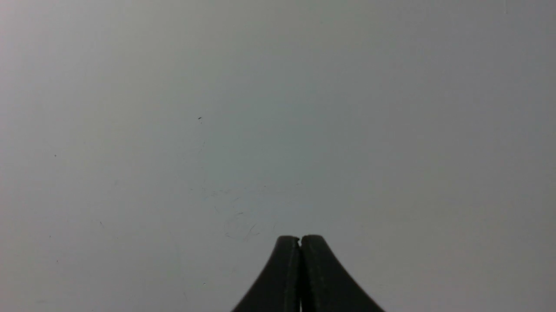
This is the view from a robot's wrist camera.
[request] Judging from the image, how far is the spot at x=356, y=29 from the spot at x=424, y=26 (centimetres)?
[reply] 4.8 cm
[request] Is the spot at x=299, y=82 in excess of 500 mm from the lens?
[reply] nope
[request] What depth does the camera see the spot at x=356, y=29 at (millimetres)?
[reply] 284 mm
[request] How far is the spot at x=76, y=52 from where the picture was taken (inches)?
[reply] 11.4 in
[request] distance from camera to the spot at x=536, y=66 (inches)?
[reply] 11.1 in
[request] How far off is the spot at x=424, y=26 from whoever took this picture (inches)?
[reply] 11.1 in
